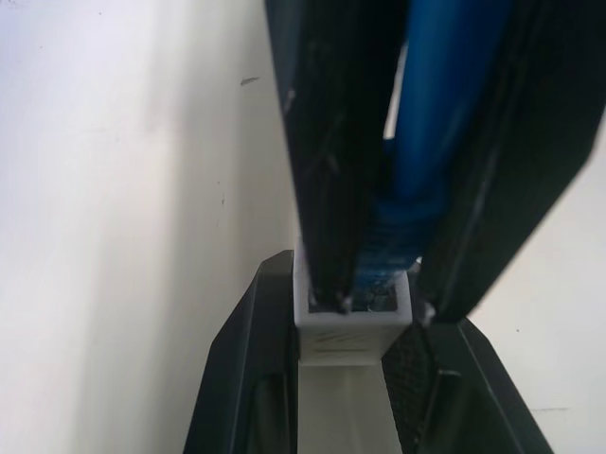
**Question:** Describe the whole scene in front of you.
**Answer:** A small, pale, box-shaped piece sits between two dark gripper fingers in the lower middle of the view. Above it, large dark parts with a shiny blue strip between them fill much of the top and are blurred by being close to the camera. The background is a plain whitish surface with a few small dark marks and scratches.

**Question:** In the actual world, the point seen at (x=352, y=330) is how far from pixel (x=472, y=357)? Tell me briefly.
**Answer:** Straight line: 0.020 meters.

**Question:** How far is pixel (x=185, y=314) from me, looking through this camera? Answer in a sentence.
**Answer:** It's roughly 0.101 meters from the lens.

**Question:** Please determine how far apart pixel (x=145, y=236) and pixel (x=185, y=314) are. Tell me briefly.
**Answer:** Straight line: 0.027 meters.

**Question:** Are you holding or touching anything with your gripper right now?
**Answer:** Yes, a small pale, box-shaped piece appears to be held between the dark fingers.

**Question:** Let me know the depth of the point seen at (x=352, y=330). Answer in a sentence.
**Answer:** It's 0.068 meters away.

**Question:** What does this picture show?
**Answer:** It shows a close-up of a pale boxy piece between dark gripper fingers, with blurred black and blue parts above it, over a marked whitish surface.

